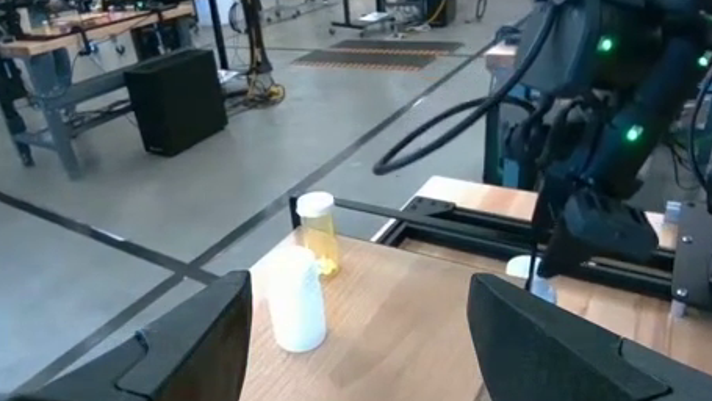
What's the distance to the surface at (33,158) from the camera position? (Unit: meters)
Depth: 3.30 metres.
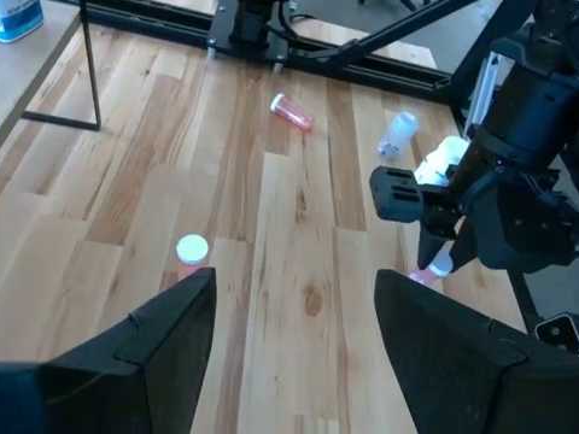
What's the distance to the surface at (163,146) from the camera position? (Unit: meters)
Depth: 0.47 metres.
